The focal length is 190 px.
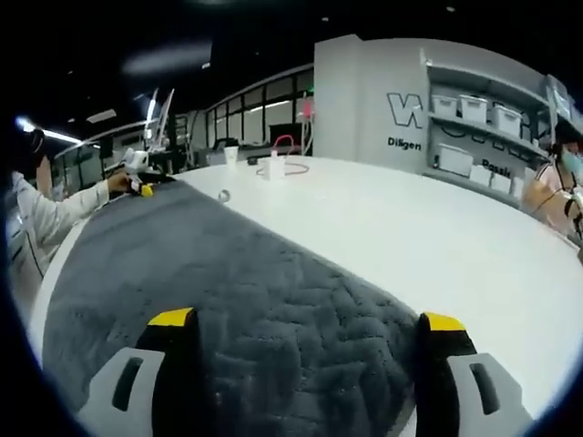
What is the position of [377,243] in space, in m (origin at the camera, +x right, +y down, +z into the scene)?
(0.085, 0.019, 0.201)

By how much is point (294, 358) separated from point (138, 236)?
26.6cm

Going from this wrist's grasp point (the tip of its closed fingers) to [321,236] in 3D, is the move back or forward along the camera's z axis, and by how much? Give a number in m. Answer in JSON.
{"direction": "forward", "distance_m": 0.087}

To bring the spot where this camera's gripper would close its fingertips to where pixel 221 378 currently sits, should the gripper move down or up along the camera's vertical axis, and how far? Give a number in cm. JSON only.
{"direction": "down", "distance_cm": 2.4}

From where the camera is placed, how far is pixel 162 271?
15.1 centimetres

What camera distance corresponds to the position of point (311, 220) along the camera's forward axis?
24.8 centimetres

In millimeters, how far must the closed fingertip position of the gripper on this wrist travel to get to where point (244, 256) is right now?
86

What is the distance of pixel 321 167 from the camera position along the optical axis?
55.0 centimetres

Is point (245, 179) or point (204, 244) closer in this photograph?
point (204, 244)

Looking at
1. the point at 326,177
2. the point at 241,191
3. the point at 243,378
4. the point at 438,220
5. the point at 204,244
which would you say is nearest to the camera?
the point at 243,378

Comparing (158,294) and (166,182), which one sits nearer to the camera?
(158,294)

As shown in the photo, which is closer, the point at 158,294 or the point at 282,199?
the point at 158,294

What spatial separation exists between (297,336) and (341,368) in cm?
3.3

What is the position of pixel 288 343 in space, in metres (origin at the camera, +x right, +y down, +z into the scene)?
(-0.007, 0.068, 0.097)

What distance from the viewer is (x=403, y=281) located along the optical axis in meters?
0.15

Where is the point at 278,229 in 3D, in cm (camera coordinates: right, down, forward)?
(-2.6, 0.4, 22.6)

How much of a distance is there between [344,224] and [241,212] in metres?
0.14

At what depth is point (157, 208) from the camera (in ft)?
0.97

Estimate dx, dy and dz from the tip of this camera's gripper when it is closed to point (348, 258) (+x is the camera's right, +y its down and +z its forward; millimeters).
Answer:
(35, -25, 52)

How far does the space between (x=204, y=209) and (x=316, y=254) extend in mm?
199

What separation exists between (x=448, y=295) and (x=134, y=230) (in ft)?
1.34

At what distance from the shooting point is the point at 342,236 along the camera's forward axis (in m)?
0.21

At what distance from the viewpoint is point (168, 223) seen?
23.9 centimetres

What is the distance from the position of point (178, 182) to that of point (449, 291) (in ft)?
2.00

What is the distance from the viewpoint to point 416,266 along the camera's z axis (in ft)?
0.54

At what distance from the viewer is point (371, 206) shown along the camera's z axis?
0.29 m

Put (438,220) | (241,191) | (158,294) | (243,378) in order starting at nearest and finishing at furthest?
1. (243,378)
2. (158,294)
3. (438,220)
4. (241,191)
